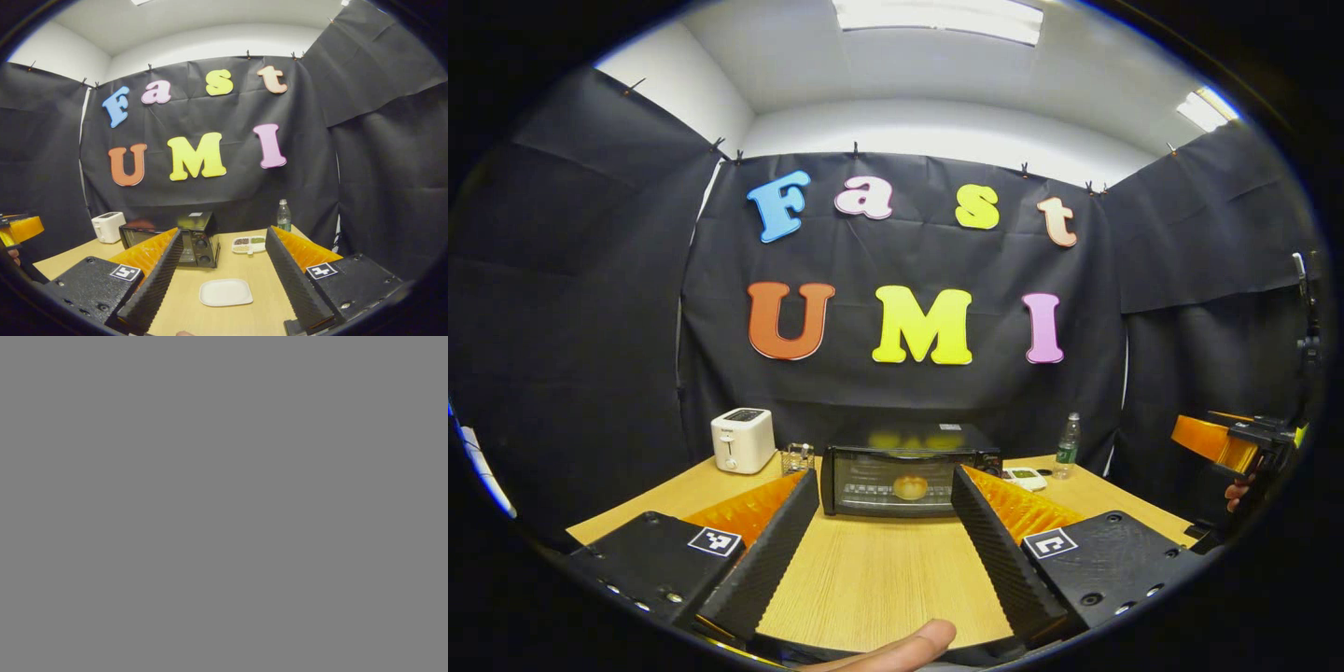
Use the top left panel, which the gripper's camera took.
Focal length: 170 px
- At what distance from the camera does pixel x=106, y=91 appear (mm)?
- The camera is 1005 millimeters from pixel x=106, y=91.
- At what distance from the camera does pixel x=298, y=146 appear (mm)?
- The camera is 982 millimeters from pixel x=298, y=146.
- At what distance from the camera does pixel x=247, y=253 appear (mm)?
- The camera is 603 millimeters from pixel x=247, y=253.
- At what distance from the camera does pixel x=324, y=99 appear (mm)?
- The camera is 901 millimeters from pixel x=324, y=99.
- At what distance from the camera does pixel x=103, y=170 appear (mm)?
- The camera is 989 millimeters from pixel x=103, y=170.
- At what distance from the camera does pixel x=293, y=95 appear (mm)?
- The camera is 977 millimeters from pixel x=293, y=95.
